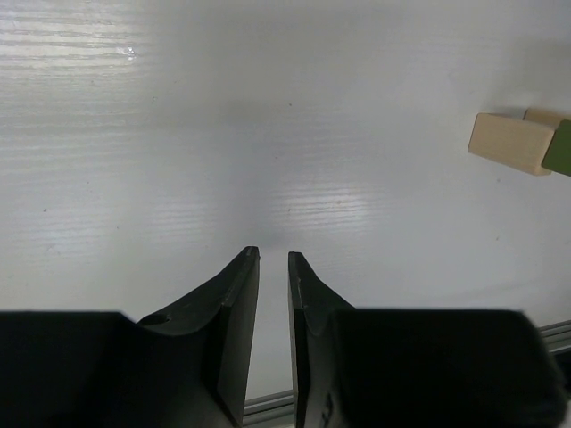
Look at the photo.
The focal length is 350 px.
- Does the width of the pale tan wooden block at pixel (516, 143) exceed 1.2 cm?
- Yes
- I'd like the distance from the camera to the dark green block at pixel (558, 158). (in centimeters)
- Roughly 20.7 cm from the viewpoint.
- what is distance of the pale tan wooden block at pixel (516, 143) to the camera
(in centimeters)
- 23.0 cm.
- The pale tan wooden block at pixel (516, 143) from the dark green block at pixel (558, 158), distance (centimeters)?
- approx 2.9 cm
